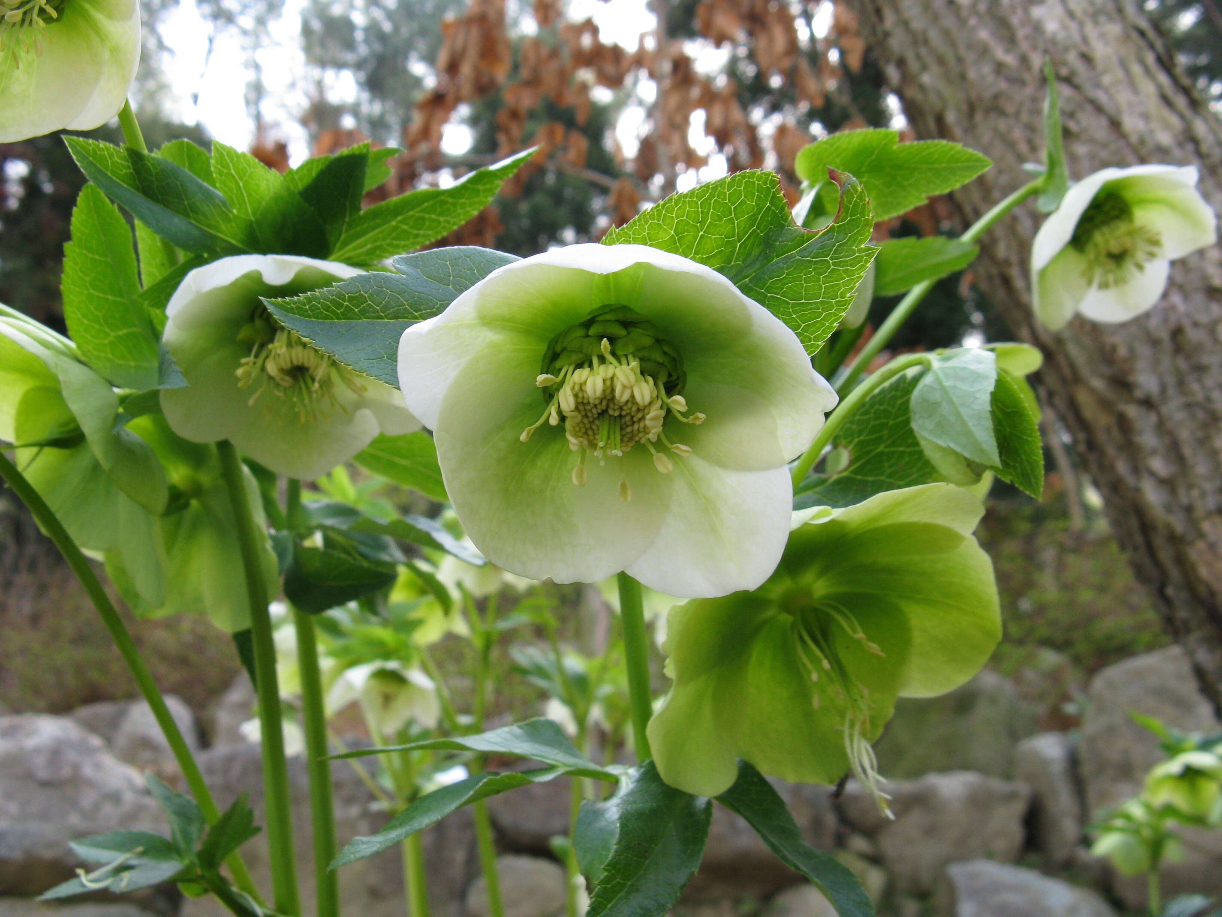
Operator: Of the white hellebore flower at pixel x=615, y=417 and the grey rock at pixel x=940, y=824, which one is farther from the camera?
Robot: The grey rock
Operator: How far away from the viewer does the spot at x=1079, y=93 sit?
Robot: About 45.3 centimeters
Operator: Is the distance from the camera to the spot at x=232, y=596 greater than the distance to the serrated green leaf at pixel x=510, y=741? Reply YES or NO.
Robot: YES
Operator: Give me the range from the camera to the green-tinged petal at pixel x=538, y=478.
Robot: About 17.4 centimeters
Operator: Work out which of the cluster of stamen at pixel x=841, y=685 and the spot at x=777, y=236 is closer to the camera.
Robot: The spot at x=777, y=236
